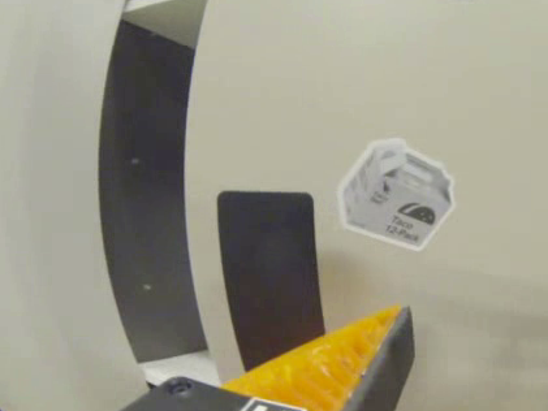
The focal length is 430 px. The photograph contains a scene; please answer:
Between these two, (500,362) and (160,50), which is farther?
(160,50)

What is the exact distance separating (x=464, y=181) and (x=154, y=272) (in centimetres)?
42.2

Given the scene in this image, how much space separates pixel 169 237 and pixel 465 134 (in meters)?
0.433

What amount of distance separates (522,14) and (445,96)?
7.2 cm

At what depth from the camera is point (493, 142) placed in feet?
0.618

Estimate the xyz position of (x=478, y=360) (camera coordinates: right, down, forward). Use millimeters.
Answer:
(103, 104, 203)

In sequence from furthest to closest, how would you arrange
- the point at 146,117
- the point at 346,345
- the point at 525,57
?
1. the point at 146,117
2. the point at 525,57
3. the point at 346,345

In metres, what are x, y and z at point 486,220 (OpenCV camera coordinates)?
(0.107, 0.010, 0.194)

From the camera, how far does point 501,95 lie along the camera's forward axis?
184 mm

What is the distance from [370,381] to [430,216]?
11.9cm

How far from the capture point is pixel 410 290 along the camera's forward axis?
21.2 centimetres

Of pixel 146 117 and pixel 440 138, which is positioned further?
pixel 146 117

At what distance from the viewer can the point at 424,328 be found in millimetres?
212

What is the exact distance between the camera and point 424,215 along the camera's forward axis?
205 millimetres

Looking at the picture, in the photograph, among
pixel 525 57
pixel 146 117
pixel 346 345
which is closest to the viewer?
pixel 346 345

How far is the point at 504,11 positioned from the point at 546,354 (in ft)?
0.747

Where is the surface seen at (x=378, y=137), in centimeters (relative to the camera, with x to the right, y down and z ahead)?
(5.4, -4.0, 21.0)

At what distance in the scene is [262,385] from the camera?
113 mm

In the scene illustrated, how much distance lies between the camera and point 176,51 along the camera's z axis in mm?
524

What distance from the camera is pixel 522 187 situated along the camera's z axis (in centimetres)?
18.5

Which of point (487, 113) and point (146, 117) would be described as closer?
point (487, 113)

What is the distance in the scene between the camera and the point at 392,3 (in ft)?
0.663

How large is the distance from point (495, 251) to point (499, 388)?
3.87 inches
